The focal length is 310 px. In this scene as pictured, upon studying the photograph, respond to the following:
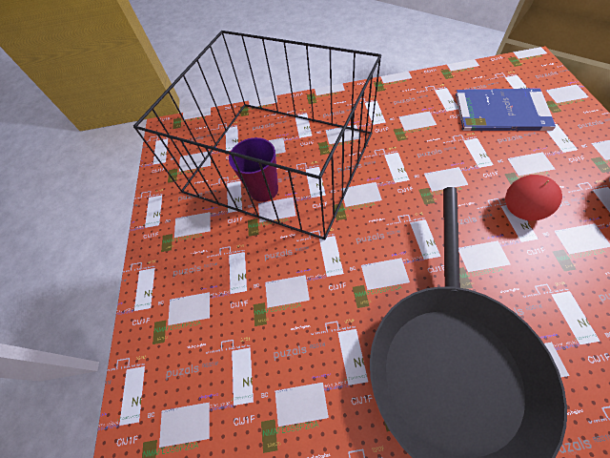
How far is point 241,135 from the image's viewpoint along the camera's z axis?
2.406 feet

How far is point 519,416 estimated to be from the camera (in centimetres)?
41.3

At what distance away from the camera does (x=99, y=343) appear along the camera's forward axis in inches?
54.88

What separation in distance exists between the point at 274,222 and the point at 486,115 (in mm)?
515

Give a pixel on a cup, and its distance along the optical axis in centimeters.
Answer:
(256, 178), 55.2 centimeters

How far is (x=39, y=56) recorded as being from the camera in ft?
5.579

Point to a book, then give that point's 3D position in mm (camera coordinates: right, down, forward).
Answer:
(504,110), at (436, -259, 679)

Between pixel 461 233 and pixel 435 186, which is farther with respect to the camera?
pixel 435 186

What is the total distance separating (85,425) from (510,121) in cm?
175.2

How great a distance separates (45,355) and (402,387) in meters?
1.267

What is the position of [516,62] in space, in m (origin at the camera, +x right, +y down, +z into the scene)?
(0.522, -0.411, 0.768)

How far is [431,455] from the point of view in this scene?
0.387 metres

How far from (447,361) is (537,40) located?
133.0 cm

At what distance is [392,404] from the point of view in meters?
0.428

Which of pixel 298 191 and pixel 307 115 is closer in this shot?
pixel 298 191

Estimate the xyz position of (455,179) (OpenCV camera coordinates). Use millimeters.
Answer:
(296, -97, 613)

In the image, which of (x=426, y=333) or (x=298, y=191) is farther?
(x=298, y=191)

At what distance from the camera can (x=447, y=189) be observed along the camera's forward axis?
518 millimetres

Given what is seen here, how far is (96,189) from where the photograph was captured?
1.858m

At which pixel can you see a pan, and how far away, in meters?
(465, 371), 0.445 meters
